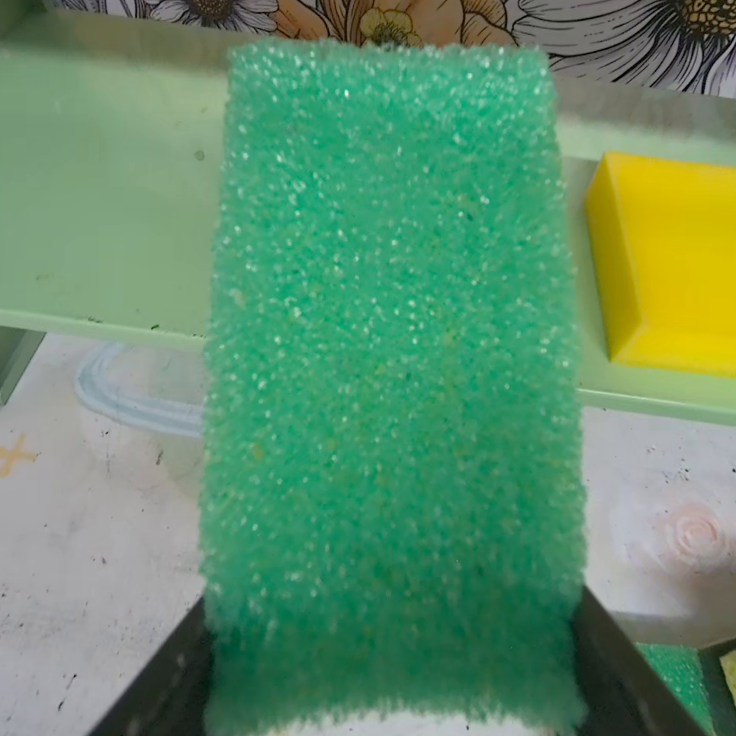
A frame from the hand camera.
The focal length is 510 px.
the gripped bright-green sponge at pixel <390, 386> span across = 62 mm.
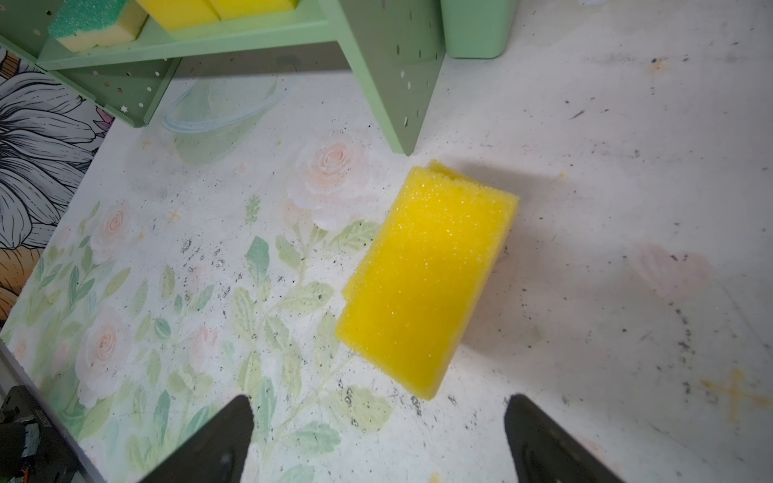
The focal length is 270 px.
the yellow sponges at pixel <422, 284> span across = 71 mm.
